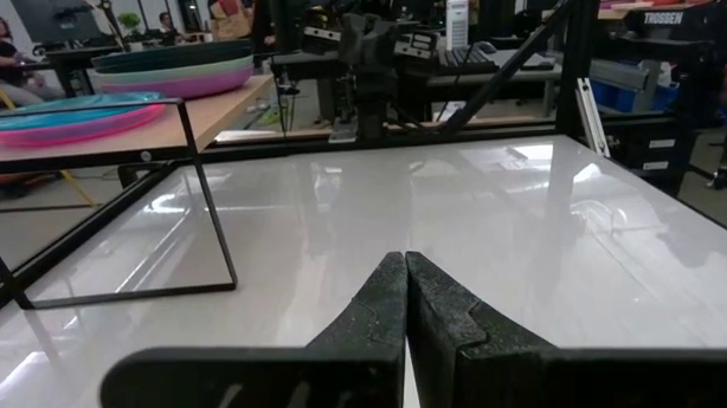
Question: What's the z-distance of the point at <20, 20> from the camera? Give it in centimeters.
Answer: ~318cm.

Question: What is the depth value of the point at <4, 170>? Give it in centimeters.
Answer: ~30cm.

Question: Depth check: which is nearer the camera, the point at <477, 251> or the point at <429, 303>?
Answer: The point at <429, 303>.

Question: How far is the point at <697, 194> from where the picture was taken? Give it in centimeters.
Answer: ~194cm.

